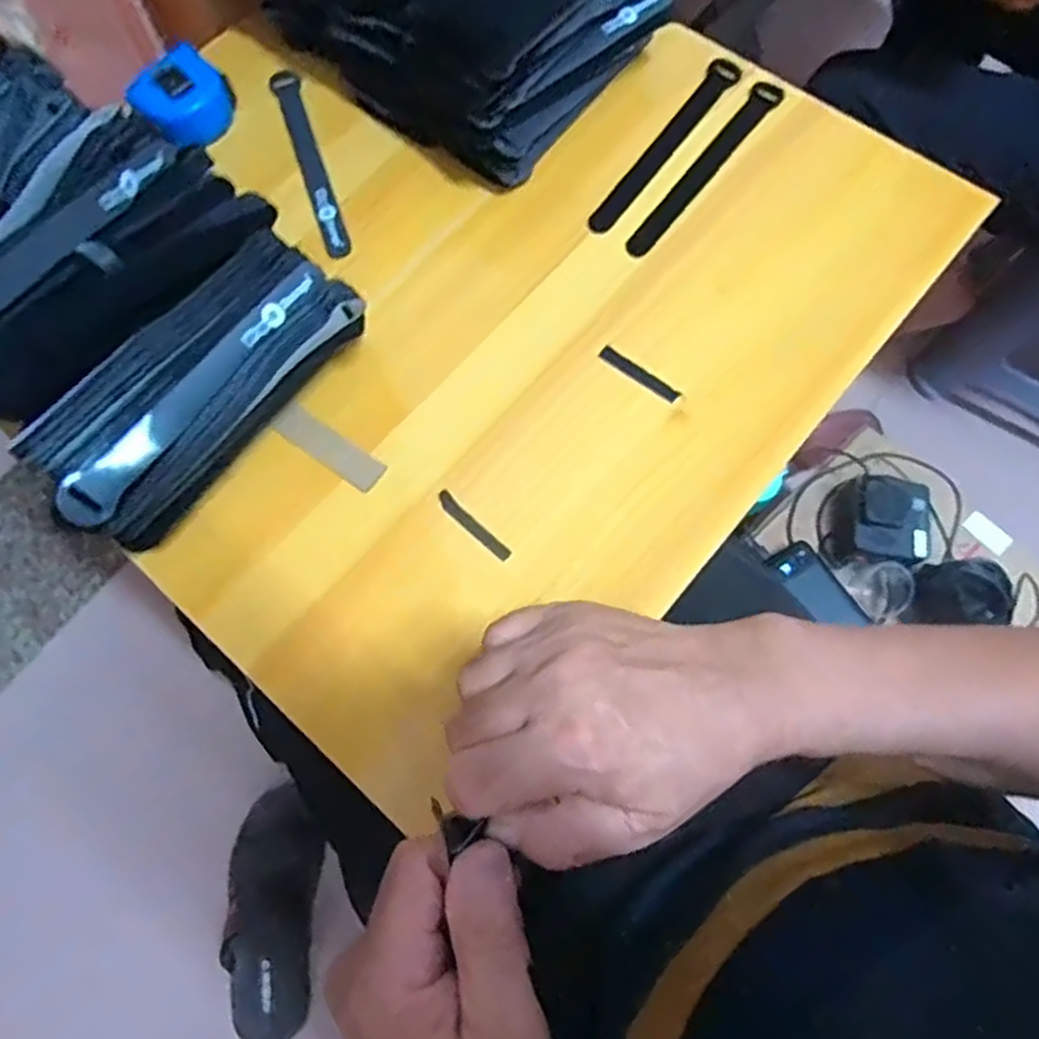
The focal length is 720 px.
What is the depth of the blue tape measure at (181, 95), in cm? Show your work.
Edge pixels: (149, 66), (224, 135)
Real span: about 8.1 cm
Apparent span = sqrt((224 - 149)^2 + (135 - 66)^2) = 102 px
Distance = focal length * real span / apparent span = 720 * 8.1 / 102 = 57.2 cm
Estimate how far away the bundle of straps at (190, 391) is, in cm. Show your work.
Edge pixels: (313, 263), (58, 519)
Real span: about 21.8 cm
Apparent span = sqrt((313 - 58)^2 + (519 - 263)^2) = 361 px
Distance = focal length * real span / apparent span = 720 * 21.8 / 361 = 43.5 cm
